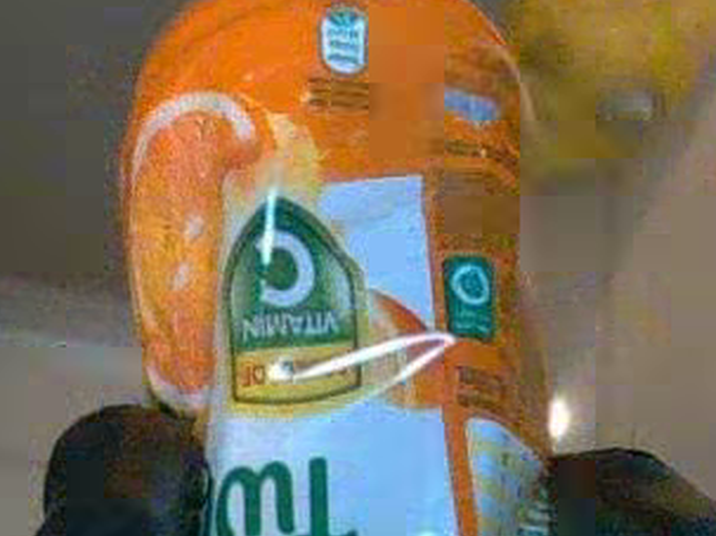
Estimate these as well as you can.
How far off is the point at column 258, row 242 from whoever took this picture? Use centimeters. 9.7 centimeters
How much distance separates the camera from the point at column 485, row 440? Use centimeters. 8.9 centimeters
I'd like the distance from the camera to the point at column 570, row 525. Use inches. 3.4 inches
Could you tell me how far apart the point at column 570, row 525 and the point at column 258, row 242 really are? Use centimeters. 4.0 centimeters
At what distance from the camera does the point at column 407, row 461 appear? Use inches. 3.4 inches
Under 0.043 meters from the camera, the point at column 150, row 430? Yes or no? No
